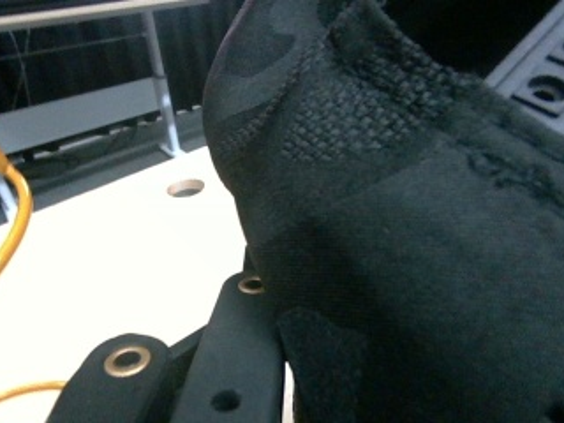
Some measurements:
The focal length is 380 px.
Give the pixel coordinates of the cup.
This photo doesn't show any cup.

